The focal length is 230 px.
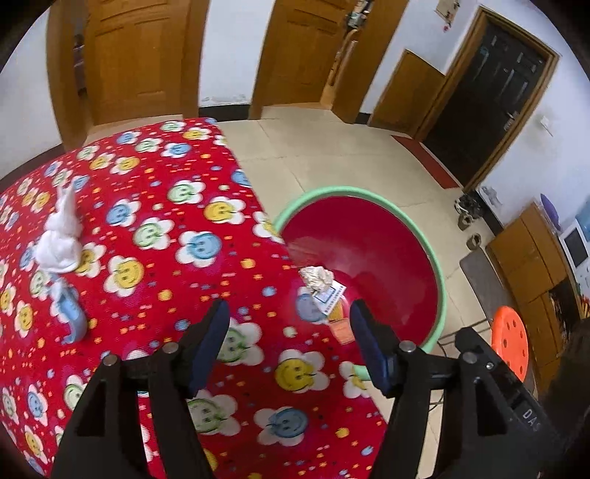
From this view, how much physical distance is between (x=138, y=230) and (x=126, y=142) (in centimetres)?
18.0

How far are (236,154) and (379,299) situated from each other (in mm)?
1078

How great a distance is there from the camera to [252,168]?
43.99 inches

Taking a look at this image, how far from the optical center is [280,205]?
101.2 cm

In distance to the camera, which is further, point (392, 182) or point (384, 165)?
point (384, 165)

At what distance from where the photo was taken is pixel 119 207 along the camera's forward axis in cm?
18.5

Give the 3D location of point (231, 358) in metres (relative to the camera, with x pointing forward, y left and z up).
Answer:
(0.143, 0.043, -0.081)

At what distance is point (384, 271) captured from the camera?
37.3cm

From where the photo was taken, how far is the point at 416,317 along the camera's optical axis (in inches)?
10.66

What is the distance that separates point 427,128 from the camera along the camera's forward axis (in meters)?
2.007

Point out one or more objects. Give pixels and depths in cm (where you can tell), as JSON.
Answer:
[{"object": "blue scrap", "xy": [72, 313]}, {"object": "counter", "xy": [155, 228], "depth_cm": 18.3}]

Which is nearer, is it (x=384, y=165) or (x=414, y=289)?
(x=414, y=289)

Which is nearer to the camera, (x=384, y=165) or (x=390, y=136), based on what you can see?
(x=384, y=165)

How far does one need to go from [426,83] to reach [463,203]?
1.256 m

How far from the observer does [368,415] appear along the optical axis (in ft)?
0.440

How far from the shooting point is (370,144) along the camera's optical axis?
1647 mm

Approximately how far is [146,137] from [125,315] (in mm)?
259

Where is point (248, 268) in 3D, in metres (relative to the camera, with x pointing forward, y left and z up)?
(0.185, 0.036, -0.020)
